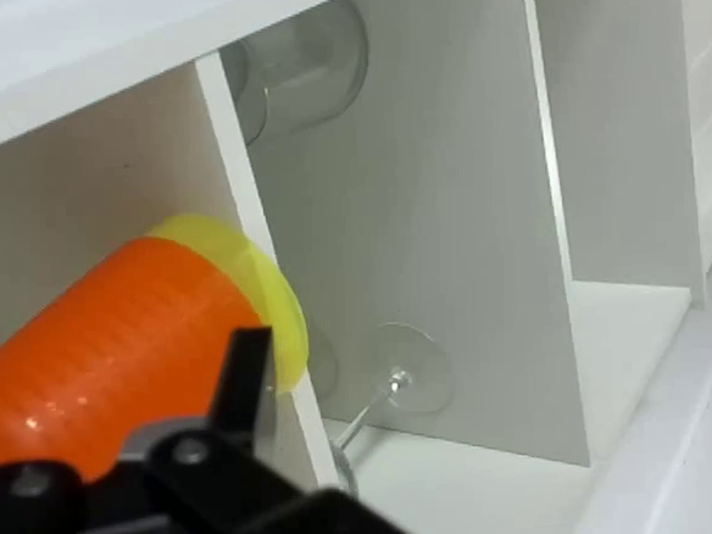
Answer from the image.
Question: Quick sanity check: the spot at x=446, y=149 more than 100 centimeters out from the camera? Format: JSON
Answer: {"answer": false}

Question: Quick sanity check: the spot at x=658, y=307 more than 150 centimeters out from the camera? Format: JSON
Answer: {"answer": false}

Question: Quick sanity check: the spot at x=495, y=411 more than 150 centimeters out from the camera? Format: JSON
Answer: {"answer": false}

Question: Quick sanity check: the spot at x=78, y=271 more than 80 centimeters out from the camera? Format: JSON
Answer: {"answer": false}

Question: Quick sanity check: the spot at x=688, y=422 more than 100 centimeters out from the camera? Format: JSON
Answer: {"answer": false}

